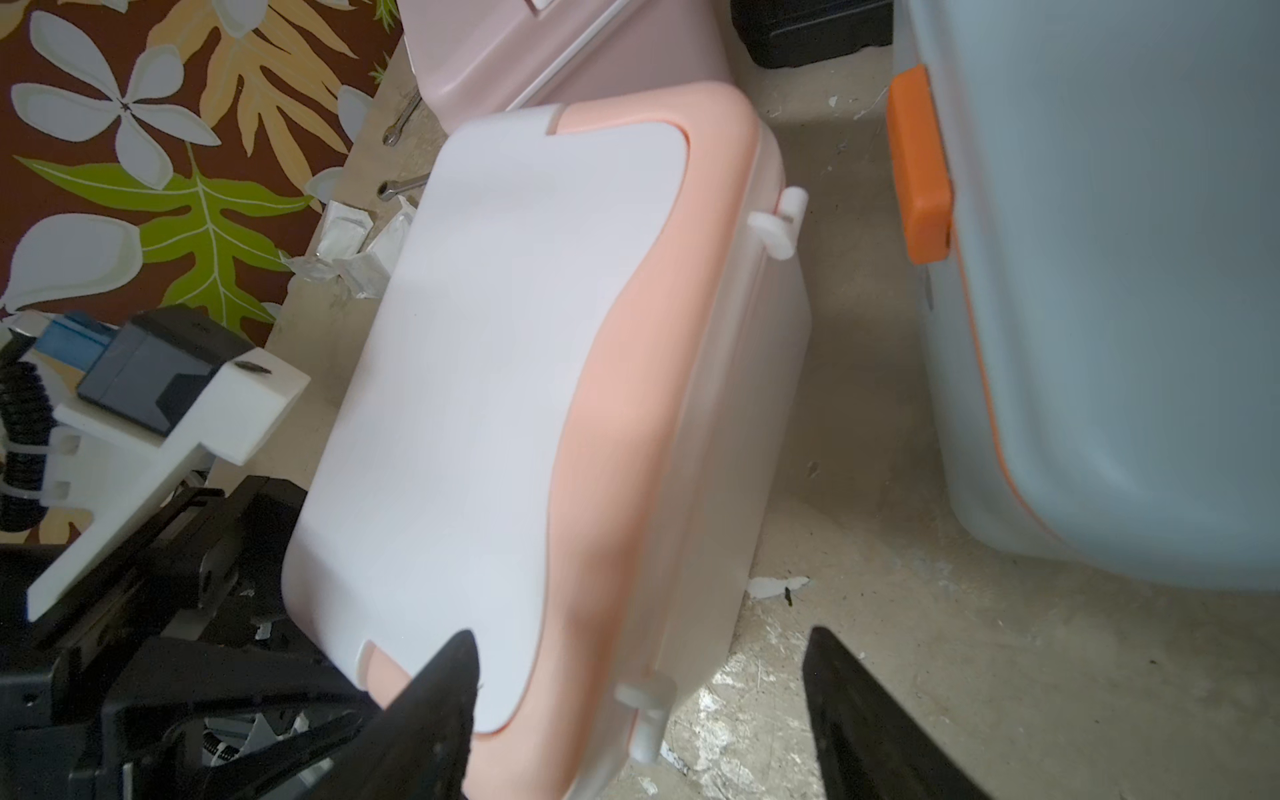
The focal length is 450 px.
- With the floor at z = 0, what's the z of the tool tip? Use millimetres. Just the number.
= 166
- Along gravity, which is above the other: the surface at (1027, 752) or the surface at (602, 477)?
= surface at (602, 477)
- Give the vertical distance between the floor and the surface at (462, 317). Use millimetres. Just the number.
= 156
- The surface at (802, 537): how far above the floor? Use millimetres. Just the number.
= 0
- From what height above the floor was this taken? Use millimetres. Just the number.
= 261
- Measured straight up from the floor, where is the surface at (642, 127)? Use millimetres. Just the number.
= 156
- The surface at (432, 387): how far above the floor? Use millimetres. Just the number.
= 155
